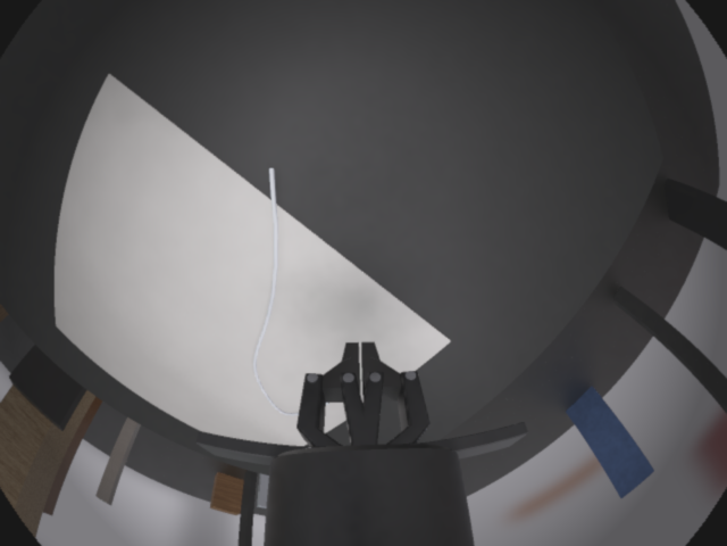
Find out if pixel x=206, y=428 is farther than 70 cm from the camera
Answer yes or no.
no
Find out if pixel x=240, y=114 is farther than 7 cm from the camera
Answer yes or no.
yes
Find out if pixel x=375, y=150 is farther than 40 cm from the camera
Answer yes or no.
no
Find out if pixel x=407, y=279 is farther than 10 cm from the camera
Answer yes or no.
yes
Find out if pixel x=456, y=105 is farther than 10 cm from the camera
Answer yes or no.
yes
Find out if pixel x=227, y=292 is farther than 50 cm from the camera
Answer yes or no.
no
